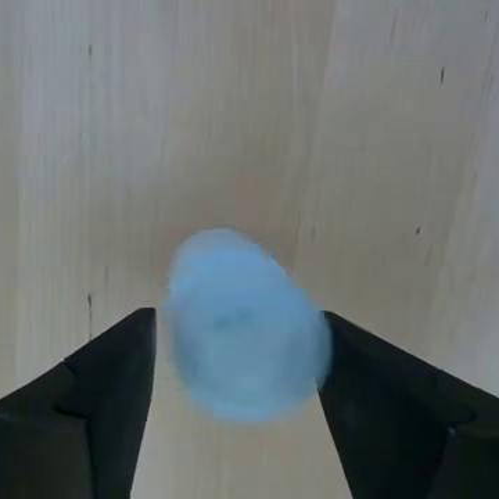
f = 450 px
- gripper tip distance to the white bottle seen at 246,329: 0.007 meters.
